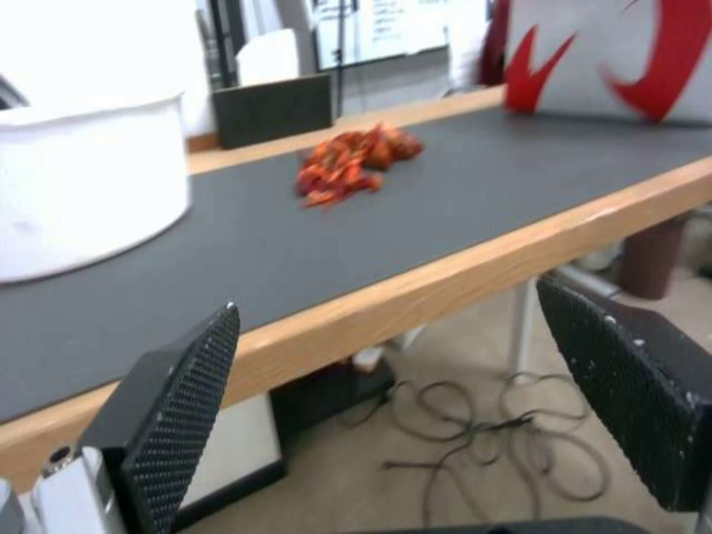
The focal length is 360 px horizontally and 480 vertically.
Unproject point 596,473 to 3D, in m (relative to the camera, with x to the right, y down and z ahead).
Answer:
(0.677, 0.432, 1.001)

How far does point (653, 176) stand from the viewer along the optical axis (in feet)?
0.976

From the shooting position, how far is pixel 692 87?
16.17 inches

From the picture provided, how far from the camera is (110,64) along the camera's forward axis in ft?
2.040

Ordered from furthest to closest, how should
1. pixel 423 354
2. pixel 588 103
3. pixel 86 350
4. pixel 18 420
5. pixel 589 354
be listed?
pixel 423 354, pixel 588 103, pixel 86 350, pixel 18 420, pixel 589 354

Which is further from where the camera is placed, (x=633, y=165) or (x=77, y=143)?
(x=633, y=165)

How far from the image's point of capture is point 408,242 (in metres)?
0.254

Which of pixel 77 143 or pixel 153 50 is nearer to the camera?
pixel 77 143

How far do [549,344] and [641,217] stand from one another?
50.59 inches

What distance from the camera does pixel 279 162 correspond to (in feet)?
1.693

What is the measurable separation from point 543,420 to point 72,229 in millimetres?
1260

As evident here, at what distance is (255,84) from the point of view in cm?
68.3

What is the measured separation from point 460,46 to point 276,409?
6.236 feet

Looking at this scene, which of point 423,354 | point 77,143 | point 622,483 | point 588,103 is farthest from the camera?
point 423,354

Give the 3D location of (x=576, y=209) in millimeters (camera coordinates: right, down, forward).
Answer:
(165, -33, 267)

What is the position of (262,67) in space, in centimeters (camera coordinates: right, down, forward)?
(-17.8, -28.9, 68.6)

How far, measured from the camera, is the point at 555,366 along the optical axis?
4.335ft

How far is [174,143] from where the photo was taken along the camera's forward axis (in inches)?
12.89

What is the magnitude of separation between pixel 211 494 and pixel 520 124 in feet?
3.392

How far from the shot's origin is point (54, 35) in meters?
0.607

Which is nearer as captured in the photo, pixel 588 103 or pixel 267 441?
pixel 588 103

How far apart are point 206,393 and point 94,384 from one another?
11.5 centimetres

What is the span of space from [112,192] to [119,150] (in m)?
0.025
